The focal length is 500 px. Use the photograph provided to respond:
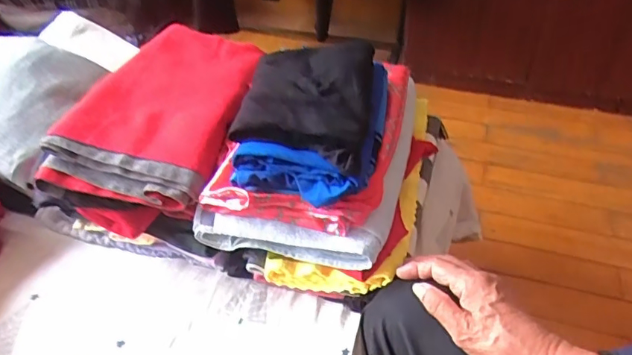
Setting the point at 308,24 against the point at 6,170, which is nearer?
the point at 6,170

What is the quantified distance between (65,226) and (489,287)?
21.46 inches

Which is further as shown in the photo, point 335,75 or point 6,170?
point 6,170

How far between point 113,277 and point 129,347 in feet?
0.34

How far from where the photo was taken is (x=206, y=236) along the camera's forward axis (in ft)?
1.90

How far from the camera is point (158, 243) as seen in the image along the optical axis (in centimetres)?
64.2

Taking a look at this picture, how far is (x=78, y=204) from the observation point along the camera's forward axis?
581 millimetres

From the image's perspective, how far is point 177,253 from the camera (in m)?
0.64

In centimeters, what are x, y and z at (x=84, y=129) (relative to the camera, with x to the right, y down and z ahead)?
(-27.4, -5.7, 59.4)

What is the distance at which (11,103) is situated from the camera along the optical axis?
70.4cm

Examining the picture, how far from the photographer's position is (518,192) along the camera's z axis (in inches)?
51.65

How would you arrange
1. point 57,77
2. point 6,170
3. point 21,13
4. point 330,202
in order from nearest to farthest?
1. point 330,202
2. point 6,170
3. point 57,77
4. point 21,13

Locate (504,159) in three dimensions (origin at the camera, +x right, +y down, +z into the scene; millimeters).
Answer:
(529, -51, 1414)

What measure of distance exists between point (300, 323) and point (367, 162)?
0.20 meters

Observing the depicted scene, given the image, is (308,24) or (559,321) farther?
(308,24)

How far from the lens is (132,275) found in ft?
2.04

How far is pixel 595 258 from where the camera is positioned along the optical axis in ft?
3.74

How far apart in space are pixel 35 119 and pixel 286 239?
0.41 meters

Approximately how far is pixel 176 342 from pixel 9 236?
296 millimetres

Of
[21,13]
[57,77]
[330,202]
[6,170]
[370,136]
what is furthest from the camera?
[21,13]

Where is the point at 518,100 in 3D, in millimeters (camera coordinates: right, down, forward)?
(638, -243, 1585)

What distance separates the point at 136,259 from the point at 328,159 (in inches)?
12.05

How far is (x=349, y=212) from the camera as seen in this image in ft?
1.71
